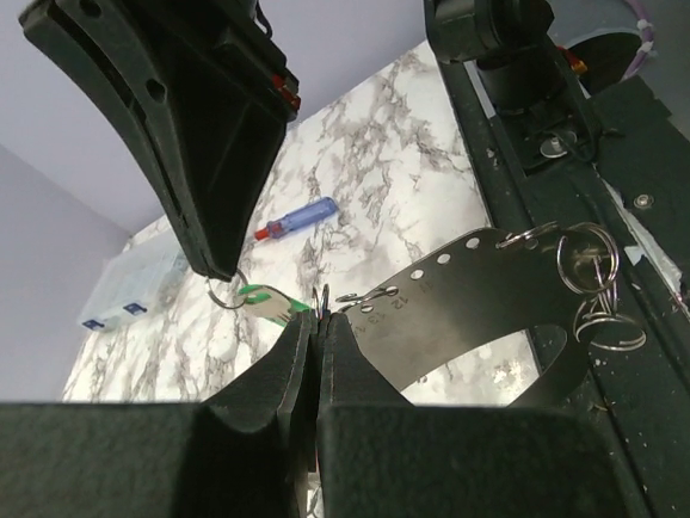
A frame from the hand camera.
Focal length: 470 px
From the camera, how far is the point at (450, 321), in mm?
Close to 162 mm.
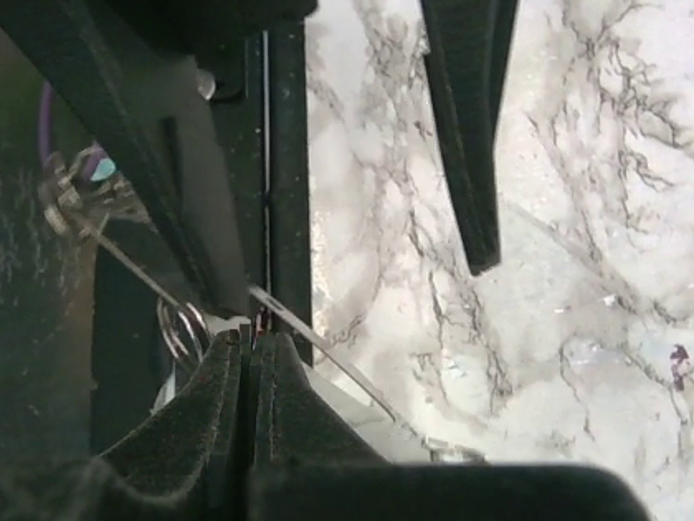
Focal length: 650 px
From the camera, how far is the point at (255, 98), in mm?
Close to 453 mm.
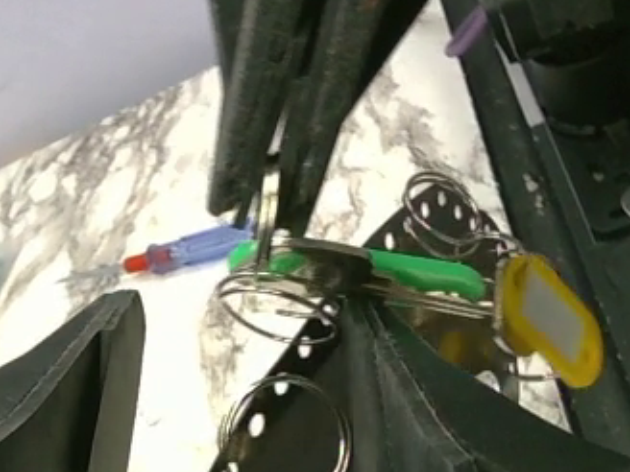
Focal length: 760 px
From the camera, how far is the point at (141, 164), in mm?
Close to 701 mm.
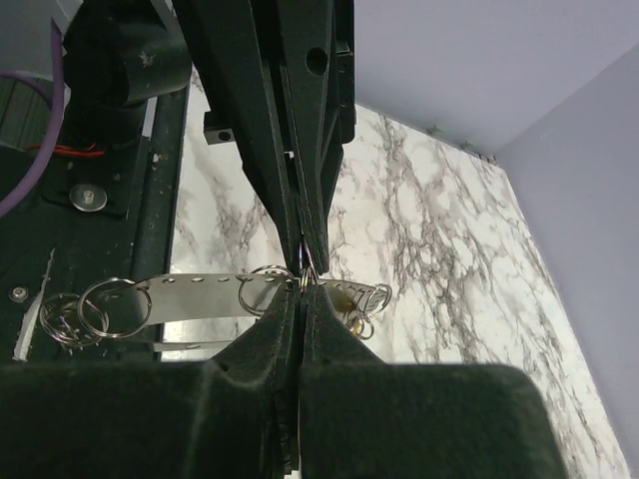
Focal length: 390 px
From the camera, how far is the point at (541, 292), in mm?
Close to 719 mm.
